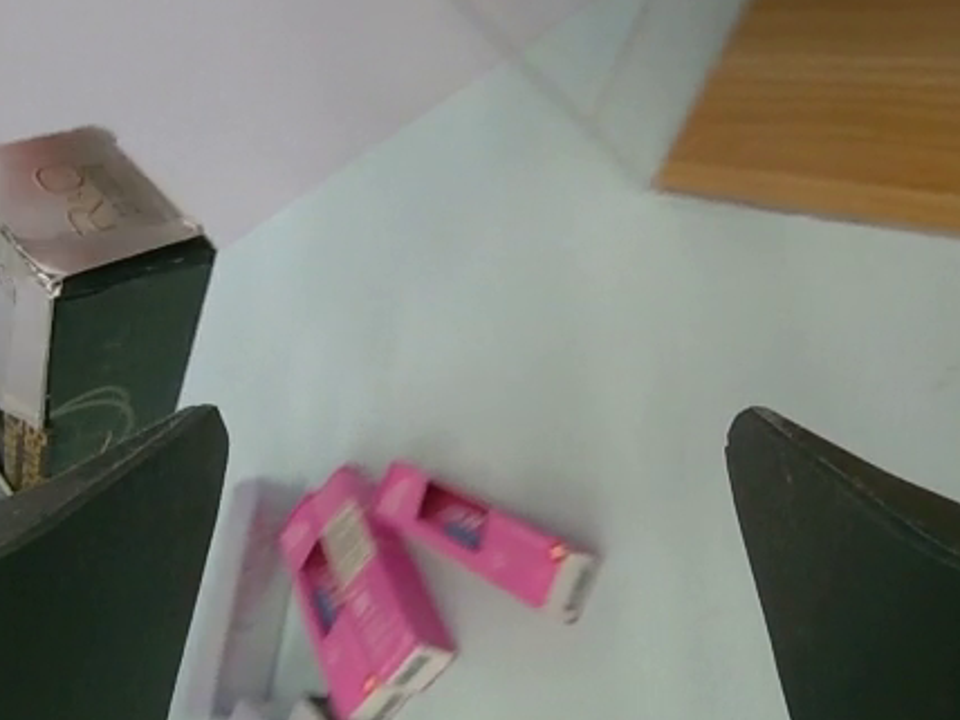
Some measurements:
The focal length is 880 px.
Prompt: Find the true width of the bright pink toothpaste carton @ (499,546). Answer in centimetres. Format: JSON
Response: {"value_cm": 3.8}

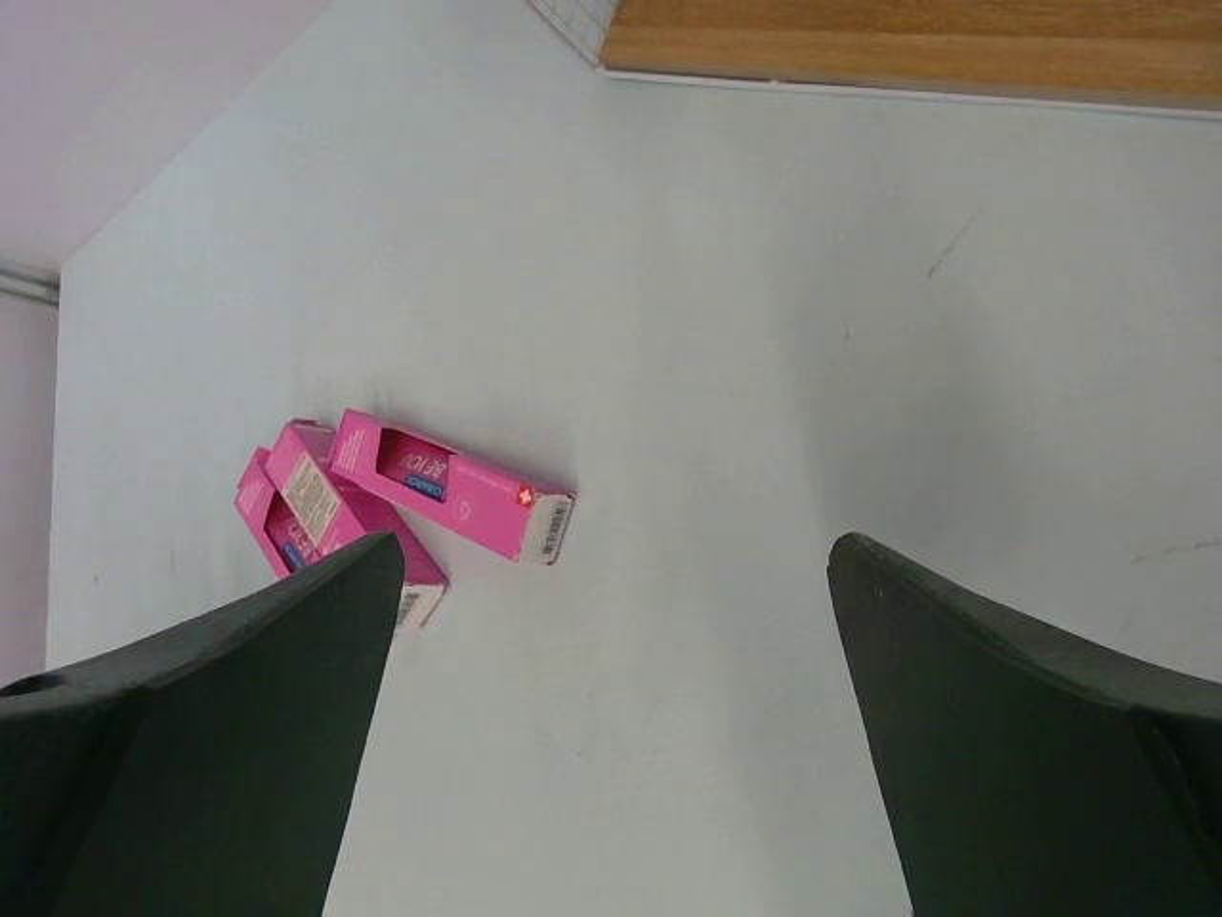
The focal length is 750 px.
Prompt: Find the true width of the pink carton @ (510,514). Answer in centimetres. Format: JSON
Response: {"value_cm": 3.9}

